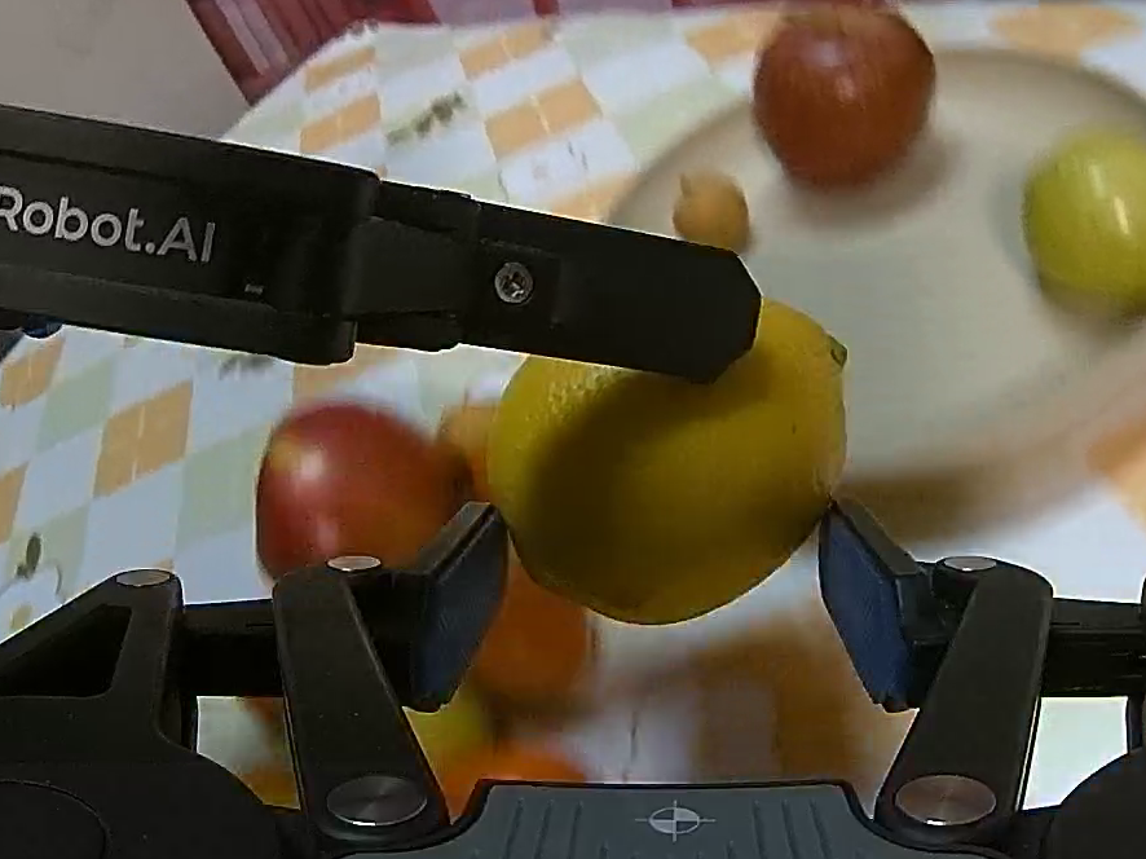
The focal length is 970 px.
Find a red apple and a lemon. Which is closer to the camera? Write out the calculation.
Red apple: pixel (352, 481), depth ≈ 23.4 cm
Lemon: pixel (653, 498), depth ≈ 12.7 cm
Depths: 12.7 < 23.4
Closer to the camera: lemon
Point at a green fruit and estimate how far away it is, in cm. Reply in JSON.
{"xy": [1106, 219], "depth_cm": 23.7}
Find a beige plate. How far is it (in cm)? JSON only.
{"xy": [912, 265], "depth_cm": 29.7}
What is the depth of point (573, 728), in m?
0.221
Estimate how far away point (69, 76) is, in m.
1.111
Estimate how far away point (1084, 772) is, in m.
0.168
